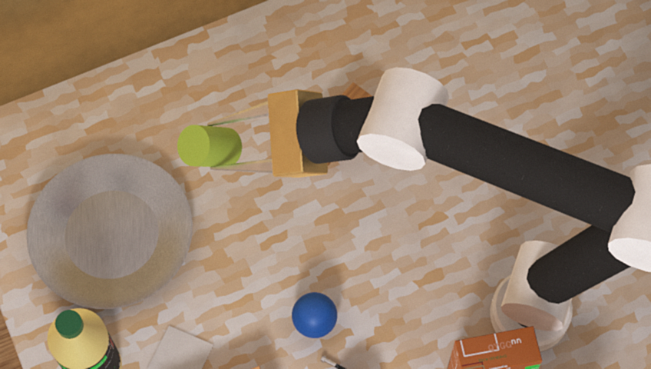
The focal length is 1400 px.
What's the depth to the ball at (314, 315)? In this image, the depth of the ball at (314, 315) is roughly 1.70 metres.
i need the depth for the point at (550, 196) The point at (550, 196) is at a depth of 1.39 metres.
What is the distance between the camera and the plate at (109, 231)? In camera coordinates, the plate at (109, 231) has a depth of 1.79 metres.
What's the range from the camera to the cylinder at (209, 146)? Seen from the camera, the cylinder at (209, 146) lies at a depth of 1.58 metres.
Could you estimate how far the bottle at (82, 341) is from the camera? Along the camera's viewing axis, the bottle at (82, 341) is 1.58 metres out.
